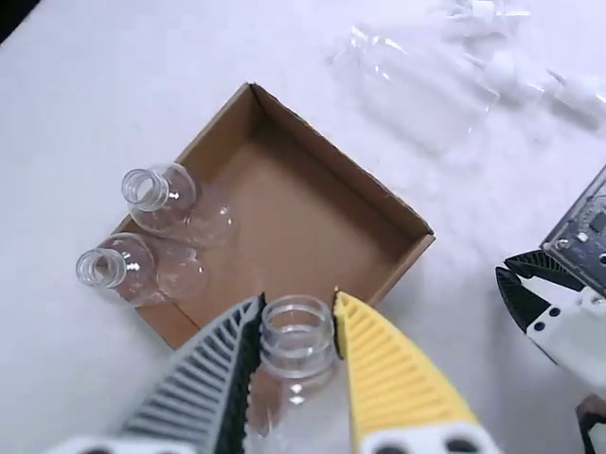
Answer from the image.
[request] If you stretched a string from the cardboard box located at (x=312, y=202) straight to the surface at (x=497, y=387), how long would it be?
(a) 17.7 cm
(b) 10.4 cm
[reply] (a) 17.7 cm
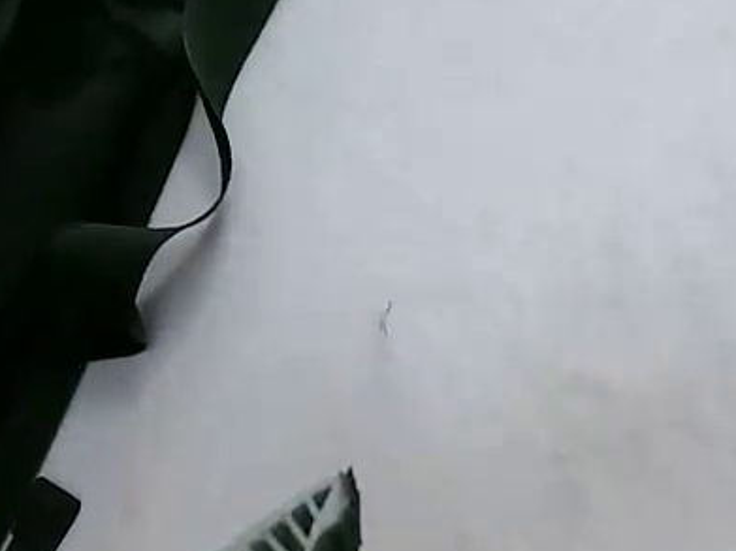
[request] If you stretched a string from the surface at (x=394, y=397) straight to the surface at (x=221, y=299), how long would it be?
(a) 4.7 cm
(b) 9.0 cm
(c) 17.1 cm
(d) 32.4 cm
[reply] (b) 9.0 cm
